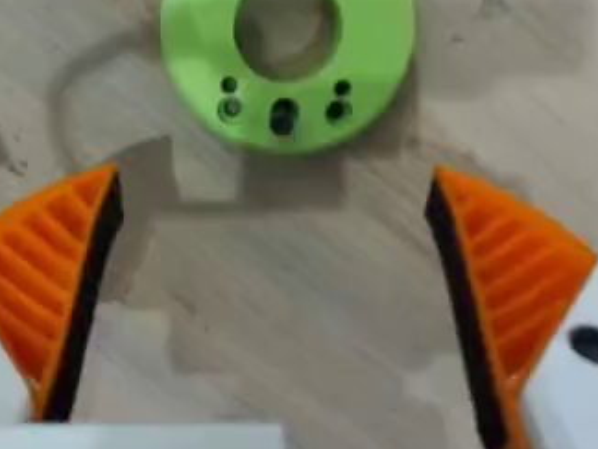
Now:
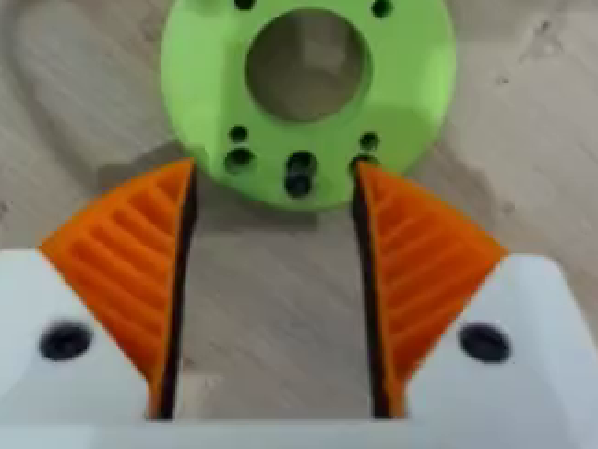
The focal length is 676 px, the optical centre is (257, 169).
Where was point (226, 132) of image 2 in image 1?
[218, 83]
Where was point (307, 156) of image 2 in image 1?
[289, 102]
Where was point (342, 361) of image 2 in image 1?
[329, 300]
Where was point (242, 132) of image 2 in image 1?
[232, 82]
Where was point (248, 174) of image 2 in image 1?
[238, 121]
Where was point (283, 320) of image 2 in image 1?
[274, 262]
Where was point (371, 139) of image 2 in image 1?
[344, 86]
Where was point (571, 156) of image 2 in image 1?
[523, 104]
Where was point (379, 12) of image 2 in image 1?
out of view
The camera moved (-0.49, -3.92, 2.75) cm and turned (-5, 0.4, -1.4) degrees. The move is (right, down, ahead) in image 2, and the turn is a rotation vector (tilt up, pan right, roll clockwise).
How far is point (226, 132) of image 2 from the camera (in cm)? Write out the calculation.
Same point in image 1: (218, 83)
Lens distortion: small
Without the rotation = (218, 83) rotated by (5, -0.4, 1.4) degrees = (216, 21)
Shift in y = 21 - 132 = -111 px
Pixels from centre = 21 - 169 = -148 px
Depth = (focal length * move down - pixels from centre * move ahead) / shift = (676 * (-3.92) - (-148) * 2.75) / (-111) = (-2649.92 - (-407)) / (-111) = -2242.92 / (-111) = 20.2 cm
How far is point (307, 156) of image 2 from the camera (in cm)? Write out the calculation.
Same point in image 1: (289, 102)
Lens distortion: small
Without the rotation = (289, 102) rotated by (5, -0.4, 1.4) degrees = (287, 43)
Shift in y = 43 - 156 = -113 px
Pixels from centre = 43 - 169 = -126 px
Depth = (focal length * move down - pixels from centre * move ahead) / shift = (676 * (-3.92) - (-126) * 2.75) / (-113) = (-2649.92 - (-346.5)) / (-113) = -2303.42 / (-113) = 20.4 cm
